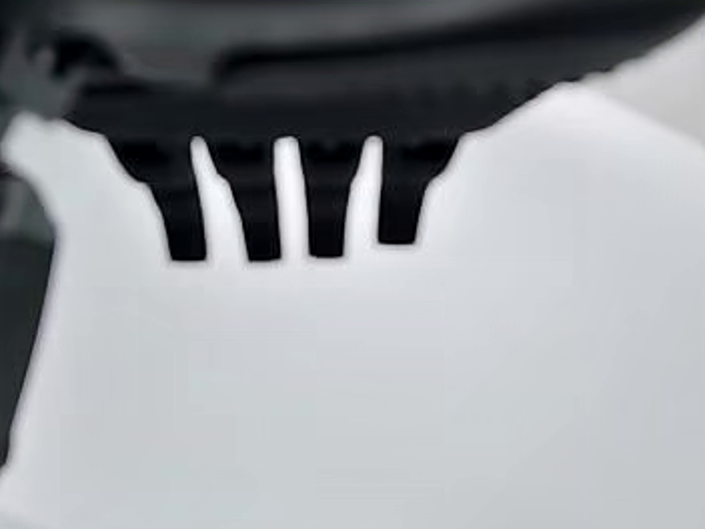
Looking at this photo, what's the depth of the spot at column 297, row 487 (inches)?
About 27.3 inches
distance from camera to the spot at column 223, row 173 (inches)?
About 4.6 inches
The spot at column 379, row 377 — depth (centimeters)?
About 79.5 centimeters
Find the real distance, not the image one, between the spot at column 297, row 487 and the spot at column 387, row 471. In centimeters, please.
About 11.1 centimeters
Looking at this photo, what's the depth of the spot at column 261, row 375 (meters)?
About 0.758 meters
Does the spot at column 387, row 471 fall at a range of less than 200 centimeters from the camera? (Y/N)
Y
